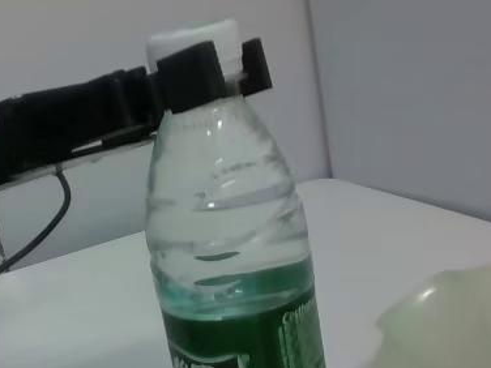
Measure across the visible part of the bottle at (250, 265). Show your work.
True size ≈ 5.8 cm
Edges: (154, 282), (310, 255)
Size in pixels = √((310 − 154)² + (282 − 255)²) = 158 px
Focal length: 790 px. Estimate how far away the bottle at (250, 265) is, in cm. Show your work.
Depth = focal length × true size ÷ size in pixels = 790 × 5.8 ÷ 158 = 29.0 cm
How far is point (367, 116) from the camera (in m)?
0.753
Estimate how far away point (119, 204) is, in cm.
82.4
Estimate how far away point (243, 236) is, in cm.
27.6
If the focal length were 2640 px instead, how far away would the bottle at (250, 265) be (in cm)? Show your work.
Depth = focal length × true size ÷ size in pixels = 2640 × 5.8 ÷ 158 = 96.9 cm
